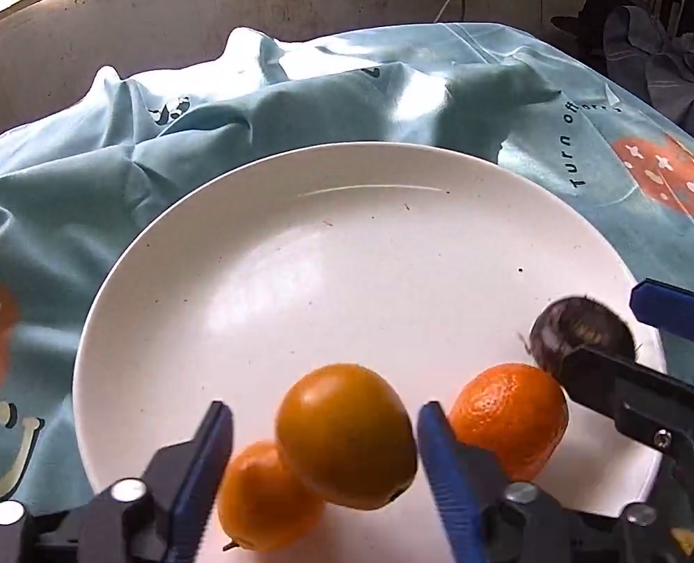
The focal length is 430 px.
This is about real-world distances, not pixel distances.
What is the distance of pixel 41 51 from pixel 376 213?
884 mm

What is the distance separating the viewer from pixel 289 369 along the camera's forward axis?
0.597 feet

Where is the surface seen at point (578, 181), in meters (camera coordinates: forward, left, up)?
(0.275, -0.170, 0.075)

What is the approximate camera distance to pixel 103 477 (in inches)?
4.67

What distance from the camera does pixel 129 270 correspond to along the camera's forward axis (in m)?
0.188

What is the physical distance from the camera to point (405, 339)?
19.2cm

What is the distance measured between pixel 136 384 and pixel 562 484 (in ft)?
0.588

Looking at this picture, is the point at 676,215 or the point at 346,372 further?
the point at 676,215

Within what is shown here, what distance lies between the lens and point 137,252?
0.195 metres

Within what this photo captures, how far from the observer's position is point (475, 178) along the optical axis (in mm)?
241

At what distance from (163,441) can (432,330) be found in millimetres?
128

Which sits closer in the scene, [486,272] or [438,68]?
[486,272]

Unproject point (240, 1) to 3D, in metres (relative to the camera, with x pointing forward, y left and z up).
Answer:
(0.763, 0.220, 0.610)

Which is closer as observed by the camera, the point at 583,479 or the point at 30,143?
the point at 583,479

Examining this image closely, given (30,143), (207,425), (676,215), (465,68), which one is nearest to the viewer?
(207,425)

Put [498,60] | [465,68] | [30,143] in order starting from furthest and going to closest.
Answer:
[498,60], [30,143], [465,68]

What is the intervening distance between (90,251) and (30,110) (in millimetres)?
822

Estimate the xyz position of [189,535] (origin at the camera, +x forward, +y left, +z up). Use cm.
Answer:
(7.0, 3.1, -5.1)

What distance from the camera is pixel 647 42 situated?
0.755 m

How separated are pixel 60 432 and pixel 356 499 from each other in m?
0.141

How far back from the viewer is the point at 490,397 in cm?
12.9

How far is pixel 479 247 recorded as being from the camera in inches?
9.03

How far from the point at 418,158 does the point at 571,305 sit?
0.141 meters
